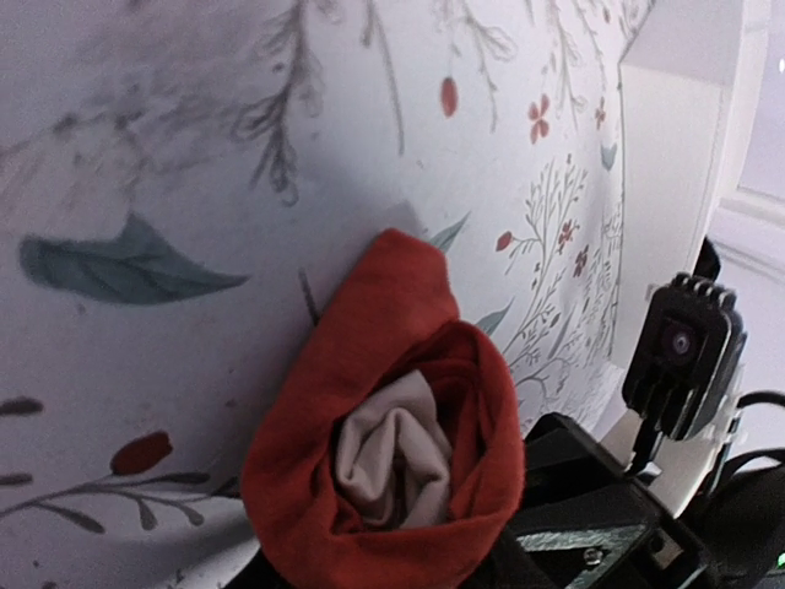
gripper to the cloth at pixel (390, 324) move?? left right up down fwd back Right 0.0 centimetres, up 5.0 centimetres, forward 0.1 centimetres
